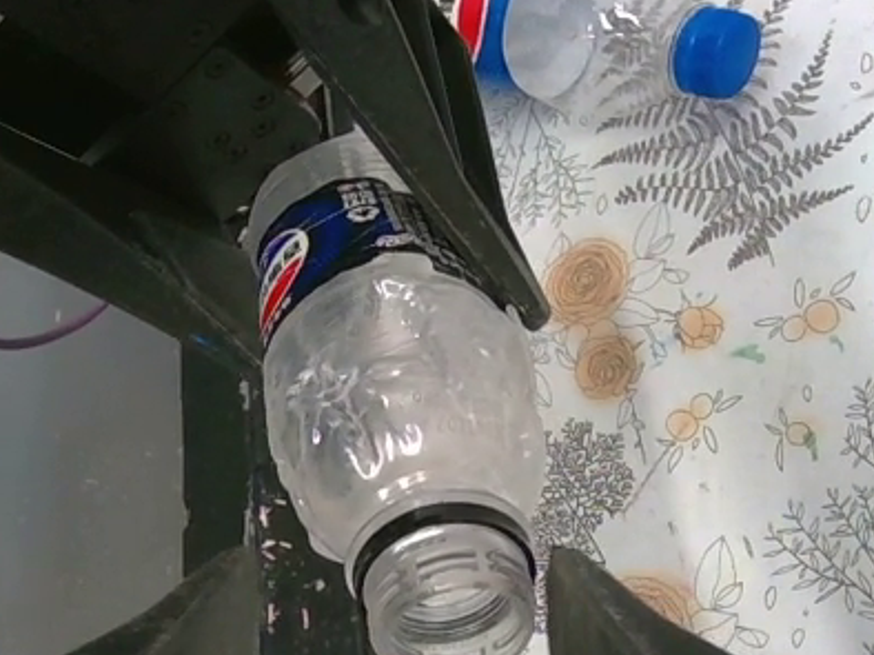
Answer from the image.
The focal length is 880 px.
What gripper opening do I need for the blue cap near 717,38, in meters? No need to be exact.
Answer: Something like 0.03 meters.
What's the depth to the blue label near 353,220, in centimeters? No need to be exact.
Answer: Approximately 18 centimeters.
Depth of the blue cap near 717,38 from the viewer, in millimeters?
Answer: Roughly 307 millimeters from the viewpoint.
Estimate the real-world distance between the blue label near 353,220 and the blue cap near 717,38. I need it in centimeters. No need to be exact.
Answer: About 20 centimeters.
